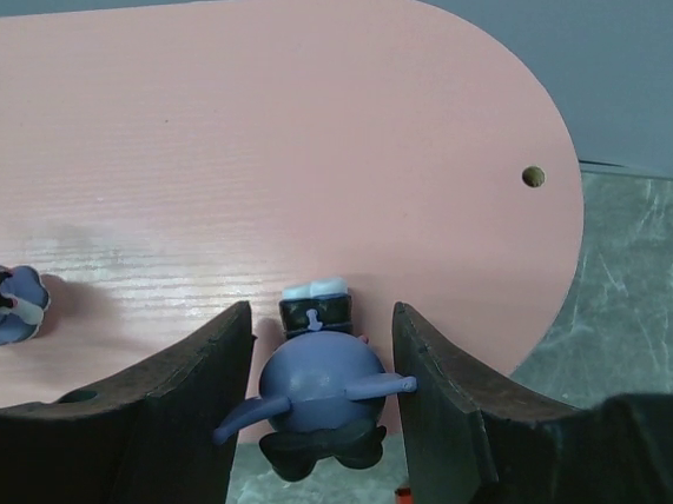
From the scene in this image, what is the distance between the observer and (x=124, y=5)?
16.76 inches

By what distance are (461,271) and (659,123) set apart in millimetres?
449

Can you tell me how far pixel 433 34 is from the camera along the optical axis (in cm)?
19.2

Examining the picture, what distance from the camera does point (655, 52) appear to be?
0.392 metres

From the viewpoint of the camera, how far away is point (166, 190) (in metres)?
0.177

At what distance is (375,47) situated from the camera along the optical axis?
191 millimetres

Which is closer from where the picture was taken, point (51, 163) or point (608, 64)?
point (51, 163)

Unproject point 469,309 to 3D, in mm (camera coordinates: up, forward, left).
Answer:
(-19, 156, -45)

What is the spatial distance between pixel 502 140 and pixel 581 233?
44mm

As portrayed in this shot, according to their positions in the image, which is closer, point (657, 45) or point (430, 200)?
point (430, 200)

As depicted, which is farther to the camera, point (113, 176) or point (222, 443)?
point (113, 176)

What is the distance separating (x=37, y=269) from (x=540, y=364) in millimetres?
472

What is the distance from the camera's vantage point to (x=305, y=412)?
0.378ft

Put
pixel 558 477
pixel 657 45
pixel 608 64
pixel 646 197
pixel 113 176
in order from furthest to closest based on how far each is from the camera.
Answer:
pixel 646 197 > pixel 608 64 > pixel 657 45 > pixel 113 176 > pixel 558 477

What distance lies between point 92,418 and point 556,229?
15.4 cm

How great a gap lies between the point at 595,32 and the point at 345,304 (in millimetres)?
381

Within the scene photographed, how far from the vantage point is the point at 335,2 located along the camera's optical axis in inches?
7.87

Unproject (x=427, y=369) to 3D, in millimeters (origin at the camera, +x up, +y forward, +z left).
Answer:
(-23, 90, -18)

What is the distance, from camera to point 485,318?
0.506ft

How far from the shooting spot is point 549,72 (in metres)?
0.437

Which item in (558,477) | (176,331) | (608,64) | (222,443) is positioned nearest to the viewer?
(558,477)

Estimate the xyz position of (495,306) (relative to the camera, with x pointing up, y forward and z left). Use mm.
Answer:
(-18, 155, -54)

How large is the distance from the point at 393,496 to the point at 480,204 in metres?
0.389
